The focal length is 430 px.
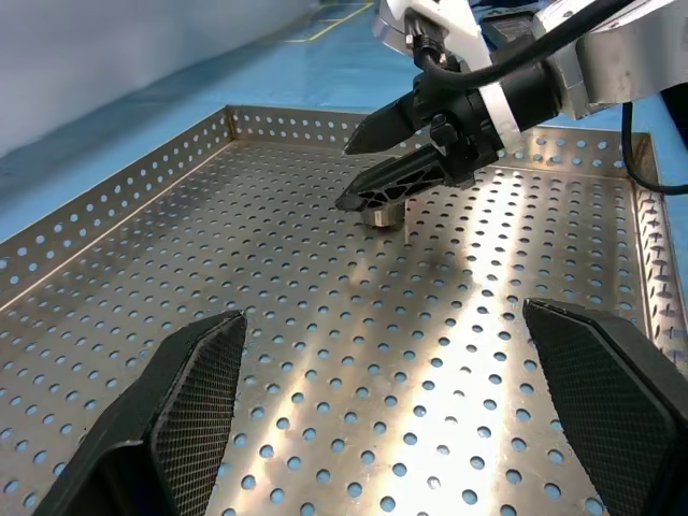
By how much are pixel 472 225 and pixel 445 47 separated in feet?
0.445

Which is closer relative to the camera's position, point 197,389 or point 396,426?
point 197,389

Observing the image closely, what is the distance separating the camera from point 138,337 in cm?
26.3

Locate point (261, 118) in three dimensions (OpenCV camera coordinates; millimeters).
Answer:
(-87, -151, 450)

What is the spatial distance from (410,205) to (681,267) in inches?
7.32

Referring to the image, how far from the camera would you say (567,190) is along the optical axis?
34.1 centimetres

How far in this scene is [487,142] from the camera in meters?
0.243

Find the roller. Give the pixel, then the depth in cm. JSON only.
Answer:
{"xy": [382, 215], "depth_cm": 31.0}

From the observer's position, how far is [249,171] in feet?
1.363

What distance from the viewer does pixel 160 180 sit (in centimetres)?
39.3

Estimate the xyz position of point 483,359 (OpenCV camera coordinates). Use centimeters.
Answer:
(7.6, 5.4, 22.9)

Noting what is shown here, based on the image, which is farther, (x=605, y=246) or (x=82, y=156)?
(x=82, y=156)

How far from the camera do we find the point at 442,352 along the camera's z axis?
0.235m

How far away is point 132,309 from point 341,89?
43.8 cm

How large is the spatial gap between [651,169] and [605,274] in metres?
0.093

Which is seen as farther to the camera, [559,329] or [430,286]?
[430,286]

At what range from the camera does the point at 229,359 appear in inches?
3.60

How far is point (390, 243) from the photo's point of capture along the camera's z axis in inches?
12.25
